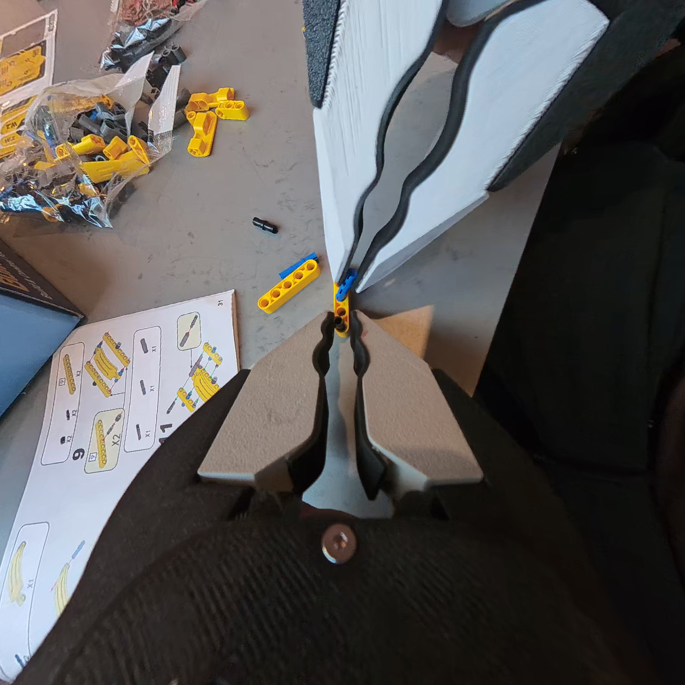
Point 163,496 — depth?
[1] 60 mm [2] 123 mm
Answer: 1
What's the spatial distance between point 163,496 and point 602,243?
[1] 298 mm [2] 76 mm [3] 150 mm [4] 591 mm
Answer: 1
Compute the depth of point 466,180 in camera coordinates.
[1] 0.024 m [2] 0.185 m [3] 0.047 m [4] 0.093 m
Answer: 4
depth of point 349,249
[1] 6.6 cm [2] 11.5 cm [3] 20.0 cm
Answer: 2
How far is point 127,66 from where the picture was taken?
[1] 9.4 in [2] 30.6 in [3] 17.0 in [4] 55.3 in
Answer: 1
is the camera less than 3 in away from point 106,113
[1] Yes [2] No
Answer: 2
